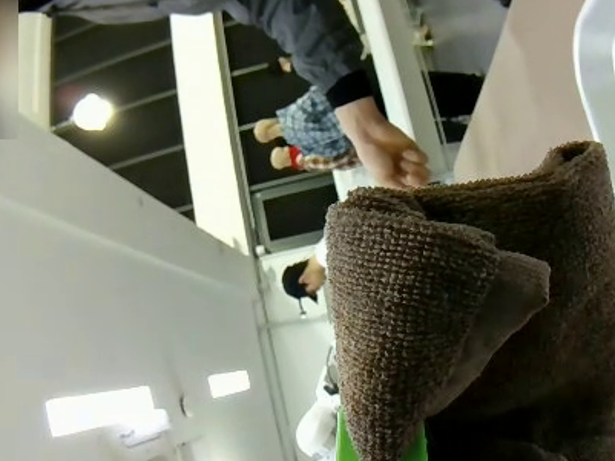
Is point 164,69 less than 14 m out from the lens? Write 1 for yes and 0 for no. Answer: 1
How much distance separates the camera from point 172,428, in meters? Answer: Roughly 3.391 m.
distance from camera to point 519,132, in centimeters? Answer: Roughly 62.1 cm.
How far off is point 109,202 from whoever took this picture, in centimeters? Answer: Roughly 341.8 cm.
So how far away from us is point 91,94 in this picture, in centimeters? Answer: Roughly 545.8 cm.
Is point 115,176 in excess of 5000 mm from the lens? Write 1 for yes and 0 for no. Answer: 0
